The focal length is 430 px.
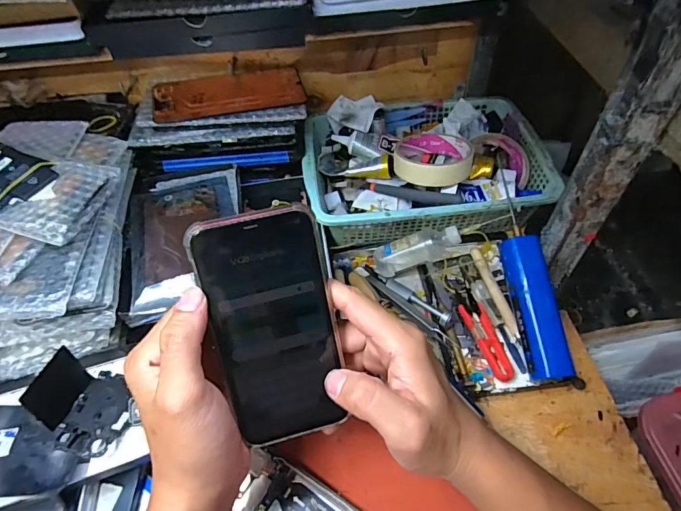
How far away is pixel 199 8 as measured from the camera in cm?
35.7

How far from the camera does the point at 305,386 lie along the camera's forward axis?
0.282m

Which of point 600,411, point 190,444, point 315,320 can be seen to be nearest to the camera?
point 190,444

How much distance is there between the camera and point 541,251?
401 mm

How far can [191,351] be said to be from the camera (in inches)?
9.12

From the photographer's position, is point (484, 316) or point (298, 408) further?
point (484, 316)

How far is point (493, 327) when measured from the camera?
0.421 metres

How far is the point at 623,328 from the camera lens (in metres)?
0.510

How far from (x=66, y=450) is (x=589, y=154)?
455mm

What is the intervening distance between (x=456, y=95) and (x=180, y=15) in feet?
1.095

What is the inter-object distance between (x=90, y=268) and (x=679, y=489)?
1.727 ft

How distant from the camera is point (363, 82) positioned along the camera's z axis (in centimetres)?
51.6

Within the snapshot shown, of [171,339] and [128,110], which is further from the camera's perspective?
[128,110]

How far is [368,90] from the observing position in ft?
1.720

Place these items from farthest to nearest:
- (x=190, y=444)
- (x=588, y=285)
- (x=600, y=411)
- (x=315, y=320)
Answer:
1. (x=588, y=285)
2. (x=600, y=411)
3. (x=315, y=320)
4. (x=190, y=444)

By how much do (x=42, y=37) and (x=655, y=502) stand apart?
620 mm

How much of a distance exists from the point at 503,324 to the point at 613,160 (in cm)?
18.6

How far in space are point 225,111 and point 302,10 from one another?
0.137m

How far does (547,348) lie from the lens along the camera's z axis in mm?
372

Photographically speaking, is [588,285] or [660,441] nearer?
[660,441]

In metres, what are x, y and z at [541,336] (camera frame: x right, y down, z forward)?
(0.179, 0.072, 0.376)

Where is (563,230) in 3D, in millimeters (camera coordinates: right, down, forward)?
(193, -21, 366)

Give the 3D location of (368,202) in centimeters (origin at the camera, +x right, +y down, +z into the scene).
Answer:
(3.3, -6.2, 49.0)
